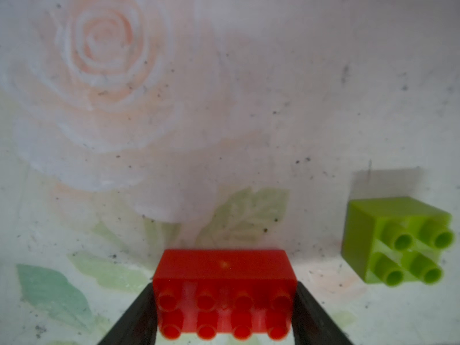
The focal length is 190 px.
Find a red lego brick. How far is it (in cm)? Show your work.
Pixel: (221, 291)
Endpoints: (154, 294), (294, 295)
Size in pixels = √((294 − 154)² + (295 − 294)²) = 140 px
Real size ≈ 6.0 cm
Depth = focal length × real size ÷ size in pixels = 190 × 6.0 ÷ 140 = 8.1 cm
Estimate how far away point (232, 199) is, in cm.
9.7
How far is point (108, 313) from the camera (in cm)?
11.7
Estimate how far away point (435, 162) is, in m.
0.093
